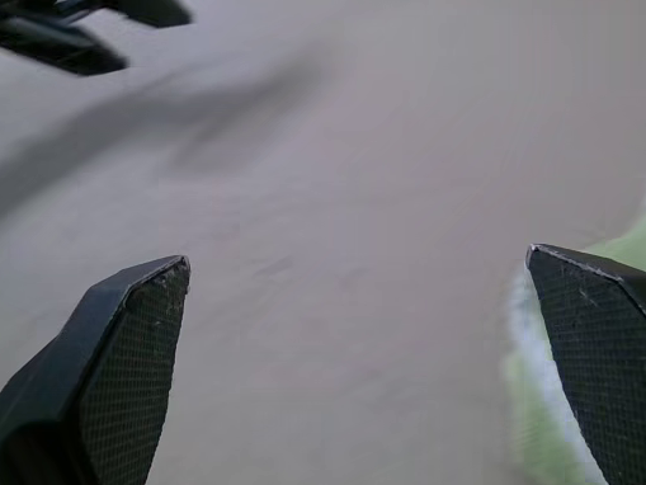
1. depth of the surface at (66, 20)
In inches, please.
12.1in
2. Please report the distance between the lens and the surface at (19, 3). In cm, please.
28.8cm
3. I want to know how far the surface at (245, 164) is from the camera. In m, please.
0.314m
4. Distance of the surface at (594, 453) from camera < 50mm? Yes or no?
no
